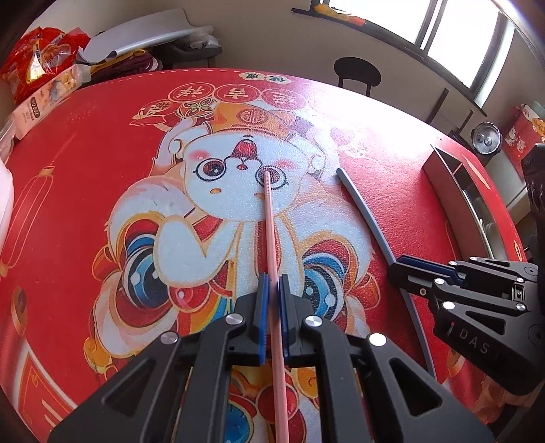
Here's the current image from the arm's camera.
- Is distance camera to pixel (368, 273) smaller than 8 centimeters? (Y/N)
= N
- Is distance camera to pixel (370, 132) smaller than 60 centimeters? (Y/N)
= Y
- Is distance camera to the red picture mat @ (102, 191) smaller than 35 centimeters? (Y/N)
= Y
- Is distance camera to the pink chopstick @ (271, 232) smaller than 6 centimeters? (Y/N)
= N
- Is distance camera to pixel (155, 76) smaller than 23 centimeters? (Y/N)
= N
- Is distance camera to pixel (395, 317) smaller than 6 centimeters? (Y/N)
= N
